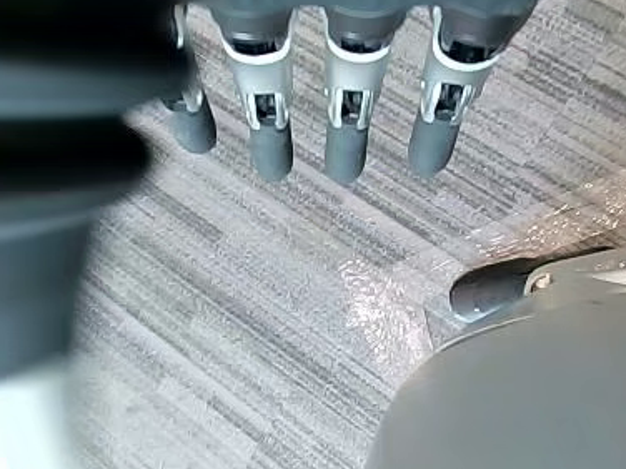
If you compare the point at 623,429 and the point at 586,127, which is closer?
the point at 623,429

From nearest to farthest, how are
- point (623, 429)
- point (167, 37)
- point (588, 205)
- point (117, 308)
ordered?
point (167, 37)
point (623, 429)
point (588, 205)
point (117, 308)

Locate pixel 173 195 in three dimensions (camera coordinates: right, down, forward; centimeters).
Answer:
(-18.6, -5.1, 68.3)

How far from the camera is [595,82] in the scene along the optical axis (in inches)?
21.66

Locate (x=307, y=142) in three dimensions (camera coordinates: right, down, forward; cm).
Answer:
(-0.7, -11.2, 63.3)

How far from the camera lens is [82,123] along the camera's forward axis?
0.082 metres

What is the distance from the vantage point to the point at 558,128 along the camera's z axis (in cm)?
55.6

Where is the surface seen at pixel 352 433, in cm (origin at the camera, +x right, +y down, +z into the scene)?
(4.8, 24.6, 59.8)

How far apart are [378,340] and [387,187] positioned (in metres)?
0.183

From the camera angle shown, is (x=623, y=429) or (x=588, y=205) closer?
(x=623, y=429)

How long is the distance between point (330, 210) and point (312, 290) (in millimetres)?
101

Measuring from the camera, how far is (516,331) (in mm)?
162

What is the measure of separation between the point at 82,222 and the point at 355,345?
0.536m

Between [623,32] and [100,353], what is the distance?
747mm

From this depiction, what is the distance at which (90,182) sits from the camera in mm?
84

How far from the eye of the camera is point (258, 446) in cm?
62.9

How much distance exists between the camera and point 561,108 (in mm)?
557

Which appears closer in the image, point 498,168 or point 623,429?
point 623,429

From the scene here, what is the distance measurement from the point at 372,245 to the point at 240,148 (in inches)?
8.30

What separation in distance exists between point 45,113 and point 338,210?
549mm

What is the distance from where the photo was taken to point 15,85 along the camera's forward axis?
0.205 feet

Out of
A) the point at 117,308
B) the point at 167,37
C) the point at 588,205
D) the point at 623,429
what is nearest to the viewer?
the point at 167,37

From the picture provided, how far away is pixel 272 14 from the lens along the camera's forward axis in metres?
0.090
